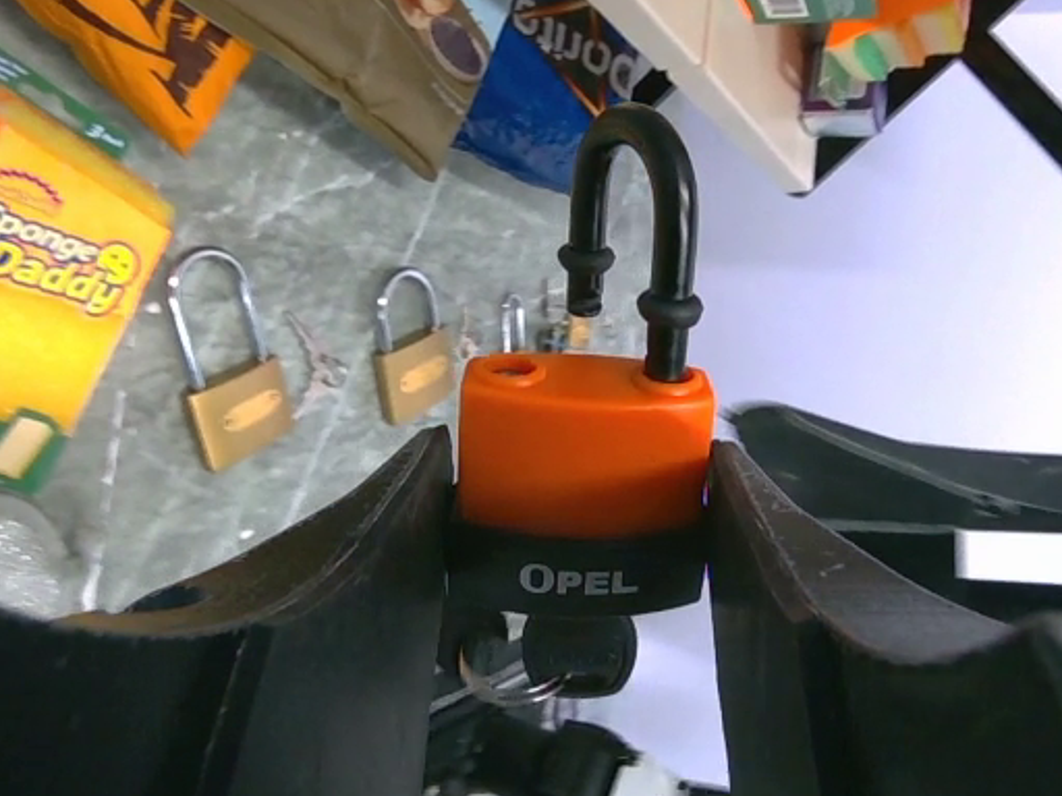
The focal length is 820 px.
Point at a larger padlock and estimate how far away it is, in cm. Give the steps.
Location: (577, 521)
Edge pixels: (572, 614), (608, 109)
Span in pixels = sqrt((608 - 572)**2 + (614 - 109)**2) = 506 px
True span ~ 8.2 cm
Distance from the camera = focal length * true span / span in pixels = 820 * 8.2 / 506 = 13.3 cm
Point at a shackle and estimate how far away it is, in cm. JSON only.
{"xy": [671, 309], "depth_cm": 12.6}
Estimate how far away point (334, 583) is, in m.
0.08
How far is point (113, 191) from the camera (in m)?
0.31
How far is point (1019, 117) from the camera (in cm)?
51.8
